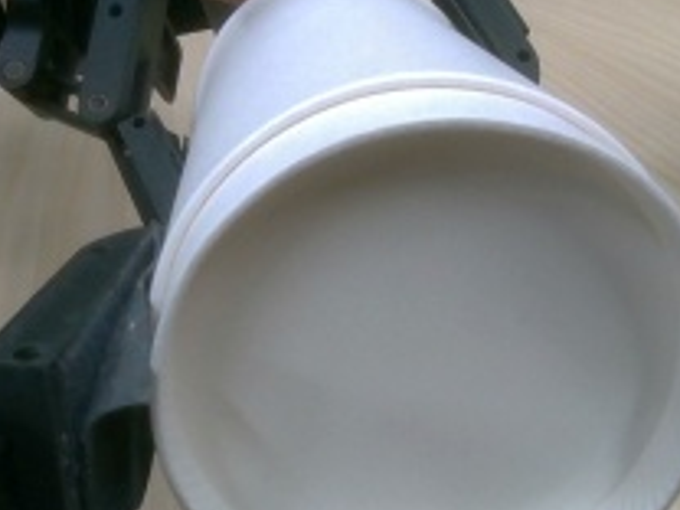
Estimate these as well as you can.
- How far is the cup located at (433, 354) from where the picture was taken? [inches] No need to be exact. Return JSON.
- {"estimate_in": 3}
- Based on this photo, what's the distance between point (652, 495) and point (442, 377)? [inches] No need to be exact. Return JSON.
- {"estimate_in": 1}
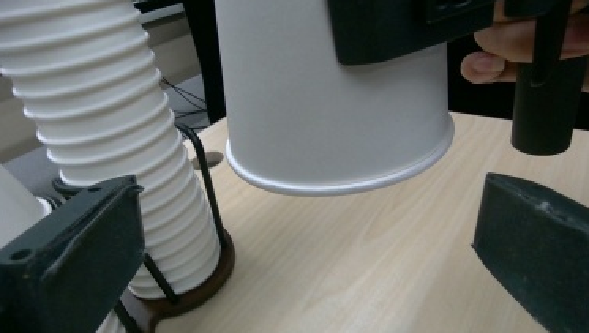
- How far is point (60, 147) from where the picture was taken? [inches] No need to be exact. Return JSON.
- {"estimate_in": 8}
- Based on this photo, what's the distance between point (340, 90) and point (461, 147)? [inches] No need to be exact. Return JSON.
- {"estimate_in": 15}
